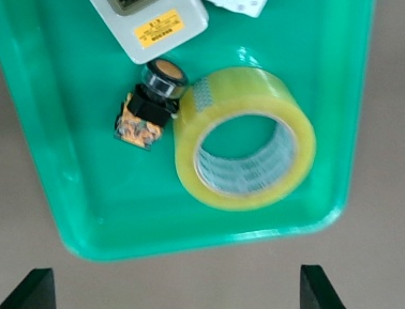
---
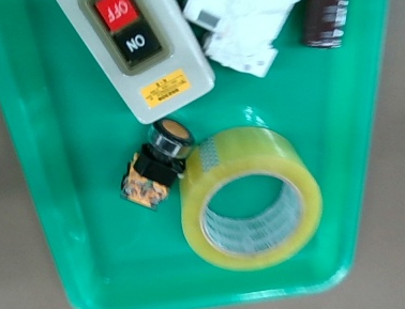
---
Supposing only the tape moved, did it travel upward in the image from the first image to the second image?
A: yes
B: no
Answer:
B: no
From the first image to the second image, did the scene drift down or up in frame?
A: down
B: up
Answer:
A: down
